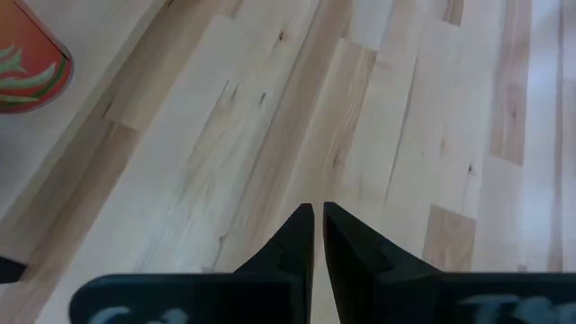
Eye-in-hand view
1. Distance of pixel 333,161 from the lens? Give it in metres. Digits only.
0.268
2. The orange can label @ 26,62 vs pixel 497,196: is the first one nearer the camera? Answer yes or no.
yes
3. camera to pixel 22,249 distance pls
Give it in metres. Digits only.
0.211
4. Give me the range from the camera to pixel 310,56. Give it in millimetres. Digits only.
301
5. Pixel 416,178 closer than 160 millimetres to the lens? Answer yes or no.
no
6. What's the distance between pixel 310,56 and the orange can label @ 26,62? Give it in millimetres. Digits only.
226
